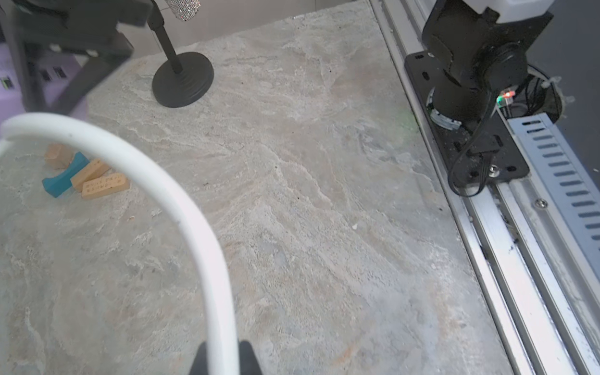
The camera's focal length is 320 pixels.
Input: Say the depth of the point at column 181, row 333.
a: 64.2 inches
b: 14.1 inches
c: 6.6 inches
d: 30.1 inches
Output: b
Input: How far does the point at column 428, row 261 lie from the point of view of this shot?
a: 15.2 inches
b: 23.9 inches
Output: a
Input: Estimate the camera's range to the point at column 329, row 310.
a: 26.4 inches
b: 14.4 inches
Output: b
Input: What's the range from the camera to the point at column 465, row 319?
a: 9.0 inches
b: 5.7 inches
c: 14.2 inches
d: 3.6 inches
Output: c
